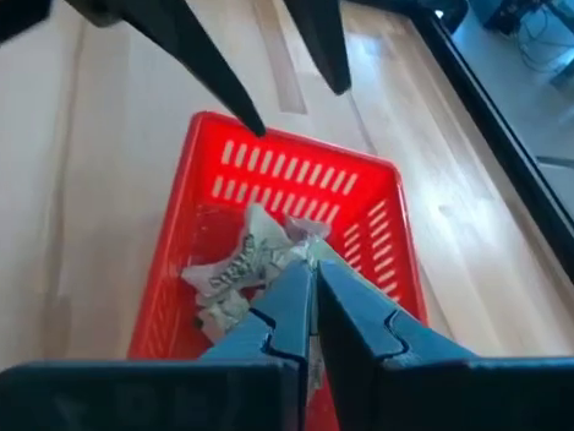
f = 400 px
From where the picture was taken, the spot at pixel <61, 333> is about 171 millimeters away.
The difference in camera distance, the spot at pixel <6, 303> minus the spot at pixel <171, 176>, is -66 millimeters.
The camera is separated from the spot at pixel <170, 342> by 176 millimeters.
